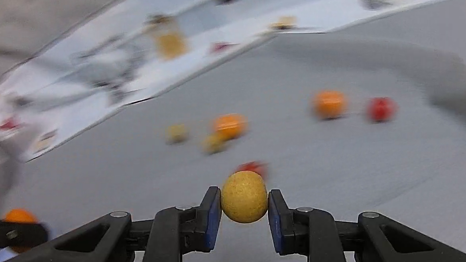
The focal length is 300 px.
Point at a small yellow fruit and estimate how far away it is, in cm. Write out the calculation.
Location: (244, 197)
Edge pixels: (244, 171), (244, 223)
Span in pixels = 223 - 171 = 52 px
Actual span ~ 2.4 cm
Distance from the camera = focal length * actual span / span in pixels = 300 * 2.4 / 52 = 13.8 cm
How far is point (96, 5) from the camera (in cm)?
56.3
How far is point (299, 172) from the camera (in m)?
0.34
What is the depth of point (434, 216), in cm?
24.5
